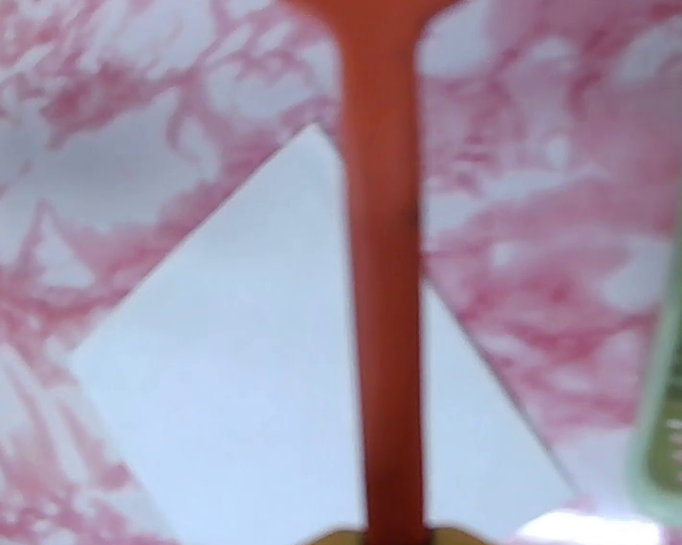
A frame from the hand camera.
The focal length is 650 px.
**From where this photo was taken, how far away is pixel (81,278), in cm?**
34.2 cm

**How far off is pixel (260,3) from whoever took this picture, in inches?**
11.3 in

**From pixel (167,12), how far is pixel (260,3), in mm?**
59 mm

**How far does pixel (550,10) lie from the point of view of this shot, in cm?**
23.5 cm

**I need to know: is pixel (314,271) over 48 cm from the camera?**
no

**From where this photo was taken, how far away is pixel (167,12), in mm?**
309 mm

